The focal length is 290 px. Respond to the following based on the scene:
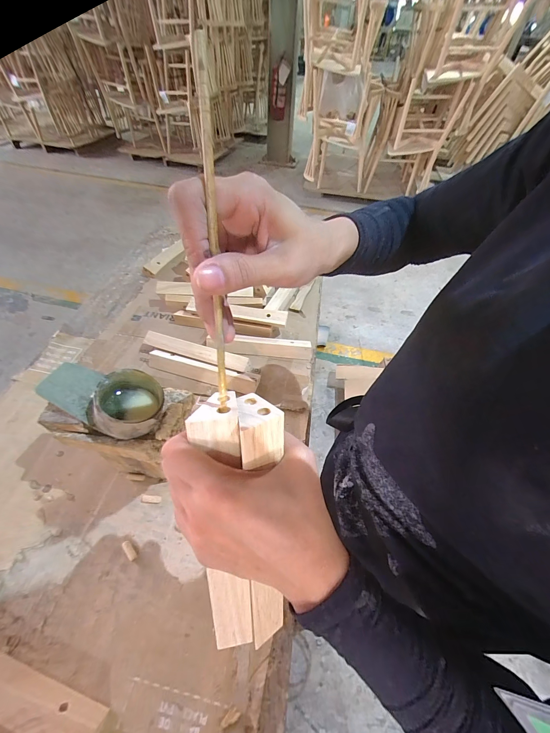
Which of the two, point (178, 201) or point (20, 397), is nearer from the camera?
point (178, 201)

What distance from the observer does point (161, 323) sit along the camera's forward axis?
0.743 meters

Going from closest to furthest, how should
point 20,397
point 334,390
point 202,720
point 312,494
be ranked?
point 312,494
point 202,720
point 20,397
point 334,390

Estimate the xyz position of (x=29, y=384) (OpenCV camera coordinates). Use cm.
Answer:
(-51.7, 3.8, 60.1)

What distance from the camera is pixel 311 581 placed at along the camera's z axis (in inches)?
6.89

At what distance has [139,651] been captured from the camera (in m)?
0.365

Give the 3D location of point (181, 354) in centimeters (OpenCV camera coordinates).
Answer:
(-20.9, -2.8, 64.1)

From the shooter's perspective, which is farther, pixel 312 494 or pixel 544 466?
pixel 312 494

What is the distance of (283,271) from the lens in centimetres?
17.9

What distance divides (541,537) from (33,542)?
0.607m

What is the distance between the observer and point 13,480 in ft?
1.593

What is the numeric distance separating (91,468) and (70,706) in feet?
0.949

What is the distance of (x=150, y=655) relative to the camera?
0.364 meters

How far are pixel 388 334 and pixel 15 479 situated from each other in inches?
73.20

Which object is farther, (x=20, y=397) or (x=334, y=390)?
(x=334, y=390)

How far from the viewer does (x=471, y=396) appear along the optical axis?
0.591ft

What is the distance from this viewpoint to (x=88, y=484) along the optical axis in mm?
491

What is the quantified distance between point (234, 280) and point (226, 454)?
0.117 meters

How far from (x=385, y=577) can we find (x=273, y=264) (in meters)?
0.344

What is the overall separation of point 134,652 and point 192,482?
1.220 ft

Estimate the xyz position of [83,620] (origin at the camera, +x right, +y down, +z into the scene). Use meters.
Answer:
(-0.257, 0.340, 0.382)

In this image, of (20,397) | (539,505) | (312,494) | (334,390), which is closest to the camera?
(539,505)

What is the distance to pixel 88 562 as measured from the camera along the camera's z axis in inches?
16.63
